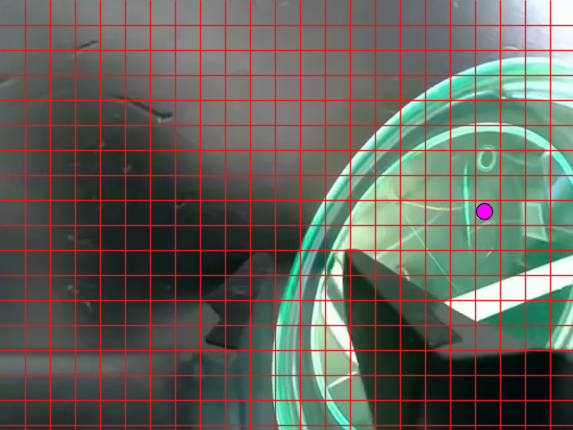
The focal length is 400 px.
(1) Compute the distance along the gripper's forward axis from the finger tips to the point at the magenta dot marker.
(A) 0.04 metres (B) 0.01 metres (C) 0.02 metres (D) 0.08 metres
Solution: C
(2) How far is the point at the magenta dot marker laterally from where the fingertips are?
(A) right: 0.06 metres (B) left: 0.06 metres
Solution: A
